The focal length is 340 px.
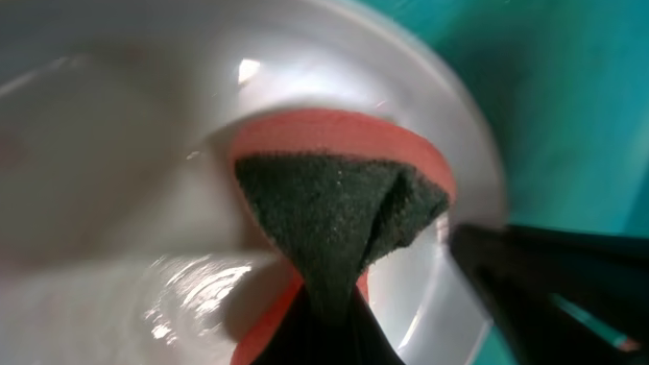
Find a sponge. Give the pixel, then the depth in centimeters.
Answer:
(337, 205), 8.5 centimeters

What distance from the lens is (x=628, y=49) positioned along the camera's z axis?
138 mm

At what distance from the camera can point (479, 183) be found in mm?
131

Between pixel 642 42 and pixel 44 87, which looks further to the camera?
pixel 642 42

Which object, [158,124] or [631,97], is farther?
[631,97]

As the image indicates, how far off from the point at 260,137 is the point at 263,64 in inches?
0.75

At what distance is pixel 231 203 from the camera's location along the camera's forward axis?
0.319 feet

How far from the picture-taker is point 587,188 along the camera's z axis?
0.160m

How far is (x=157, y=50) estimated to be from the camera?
0.259ft

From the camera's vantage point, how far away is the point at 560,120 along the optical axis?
13.8cm

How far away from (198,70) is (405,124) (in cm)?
6.3

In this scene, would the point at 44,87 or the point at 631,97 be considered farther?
the point at 631,97

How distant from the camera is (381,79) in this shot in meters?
0.100

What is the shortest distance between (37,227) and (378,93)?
97 mm

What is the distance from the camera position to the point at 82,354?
0.098m

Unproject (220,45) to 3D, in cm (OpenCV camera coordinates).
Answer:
(-2.6, -3.4, 8.4)

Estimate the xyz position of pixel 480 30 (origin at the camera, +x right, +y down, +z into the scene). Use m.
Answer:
(0.051, -0.050, 0.110)

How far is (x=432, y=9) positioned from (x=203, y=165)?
0.268 feet
